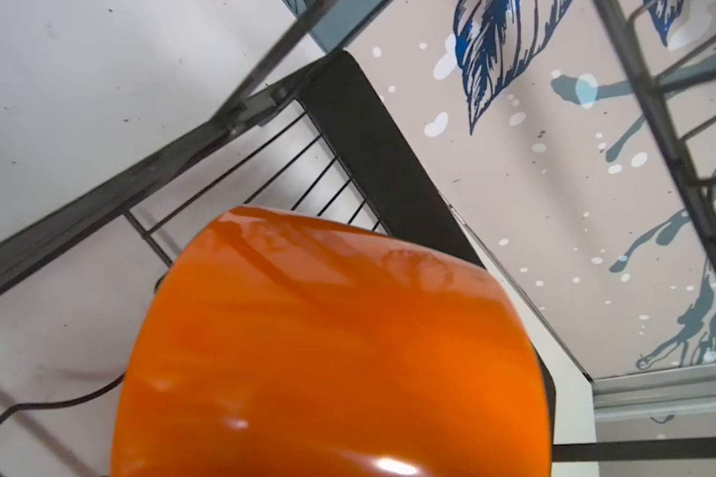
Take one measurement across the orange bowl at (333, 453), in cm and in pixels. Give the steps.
Actual size ~ 7.7 cm
Edges: (116, 425), (548, 425)
Size in the image = 548 - 116 = 432 px
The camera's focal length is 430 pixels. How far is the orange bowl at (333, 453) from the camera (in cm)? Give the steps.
Depth = focal length * actual size / size in the image = 430 * 7.7 / 432 = 7.7 cm
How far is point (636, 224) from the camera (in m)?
0.454
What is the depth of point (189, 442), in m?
0.070
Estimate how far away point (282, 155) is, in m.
0.298
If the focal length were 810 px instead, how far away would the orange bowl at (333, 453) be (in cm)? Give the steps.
Depth = focal length * actual size / size in the image = 810 * 7.7 / 432 = 14.4 cm
